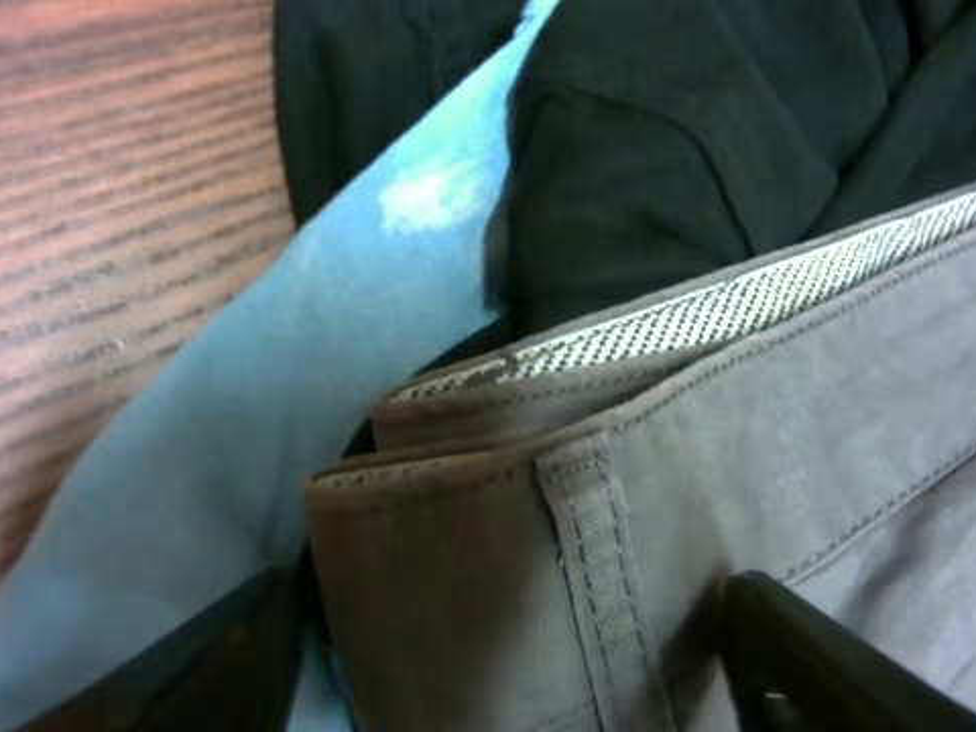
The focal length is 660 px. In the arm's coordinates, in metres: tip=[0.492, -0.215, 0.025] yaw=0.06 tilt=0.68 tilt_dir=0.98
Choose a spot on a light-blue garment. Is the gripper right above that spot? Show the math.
Light-blue garment: pixel (175, 515)
Going straight down, the gripper lands at: (509, 605)
Error right in the image ~ -0.044 m
Error up in the image ~ 0.012 m
Image right, in the arm's axes = (cos(yaw), sin(yaw)) = (cos(0.06), sin(0.06)) = (0.998, 0.060)
Image up, in the arm's axes = (-sin(yaw), cos(yaw)) = (-0.060, 0.998)
Move = error right * image right + error up * image up = -0.044 * (0.998, 0.060) + 0.012 * (-0.060, 0.998) = (-0.045, 0.009) m
Target = tip + move = (0.492, -0.215) + (-0.045, 0.009) = (0.447, -0.206) m
Distance to move = sqrt((-0.045)**2 + 0.009**2) = 0.046 m
Lined up (within 0.02 m)? 0.046 >= 0.02, so no
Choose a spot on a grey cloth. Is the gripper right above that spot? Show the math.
Grey cloth: pixel (857, 419)
Going straight down, the gripper lands at: (509, 605)
Error right in the image ~ 0.063 m
Error up in the image ~ 0.027 m
Image right, in the arm's axes = (cos(yaw), sin(yaw)) = (cos(0.06), sin(0.06)) = (0.998, 0.060)
Image up, in the arm's axes = (-sin(yaw), cos(yaw)) = (-0.060, 0.998)
Move = error right * image right + error up * image up = 0.063 * (0.998, 0.060) + 0.027 * (-0.060, 0.998) = (0.061, 0.031) m
Target = tip + move = (0.492, -0.215) + (0.061, 0.031) = (0.553, -0.184) m
Distance to move = sqrt(0.061**2 + 0.031**2) = 0.068 m
Lined up (within 0.02 m)? 0.068 >= 0.02, so no
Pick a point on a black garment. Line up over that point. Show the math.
Black garment: pixel (730, 123)
Going straight down, the gripper lands at: (509, 605)
Error right in the image ~ 0.046 m
Error up in the image ~ 0.082 m
Image right, in the arm's axes = (cos(yaw), sin(yaw)) = (cos(0.06), sin(0.06)) = (0.998, 0.060)
Image up, in the arm's axes = (-sin(yaw), cos(yaw)) = (-0.060, 0.998)
Move = error right * image right + error up * image up = 0.046 * (0.998, 0.060) + 0.082 * (-0.060, 0.998) = (0.041, 0.085) m
Target = tip + move = (0.492, -0.215) + (0.041, 0.085) = (0.533, -0.130) m
Distance to move = sqrt(0.041**2 + 0.085**2) = 0.094 m
Lined up before the move (within 0.02 m)? 0.094 >= 0.02, so no
